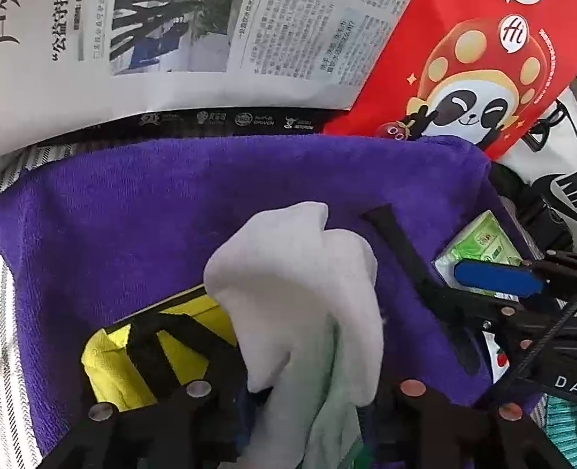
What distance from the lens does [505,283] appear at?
0.549 ft

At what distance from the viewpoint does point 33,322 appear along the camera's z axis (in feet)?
0.30

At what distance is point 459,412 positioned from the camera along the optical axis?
6.8cm

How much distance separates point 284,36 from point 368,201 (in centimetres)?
12.5

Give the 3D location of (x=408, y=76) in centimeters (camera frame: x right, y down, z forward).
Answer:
(8.1, -11.0, 19.7)

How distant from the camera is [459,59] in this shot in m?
0.19

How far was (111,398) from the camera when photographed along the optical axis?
89mm

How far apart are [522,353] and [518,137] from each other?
0.946 ft

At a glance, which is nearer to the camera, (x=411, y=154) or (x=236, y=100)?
(x=236, y=100)

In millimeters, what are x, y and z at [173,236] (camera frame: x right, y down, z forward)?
(-57, 1, 156)

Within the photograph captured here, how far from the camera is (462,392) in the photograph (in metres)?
0.17

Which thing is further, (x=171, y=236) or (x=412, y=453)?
(x=171, y=236)

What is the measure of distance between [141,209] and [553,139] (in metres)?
0.40

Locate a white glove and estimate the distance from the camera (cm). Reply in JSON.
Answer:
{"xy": [310, 294], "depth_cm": 8.5}

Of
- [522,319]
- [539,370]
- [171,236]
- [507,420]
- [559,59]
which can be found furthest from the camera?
[559,59]

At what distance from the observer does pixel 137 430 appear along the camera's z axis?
68 mm

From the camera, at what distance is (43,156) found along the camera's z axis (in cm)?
16.5

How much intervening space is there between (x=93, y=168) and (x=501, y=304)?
0.679 ft
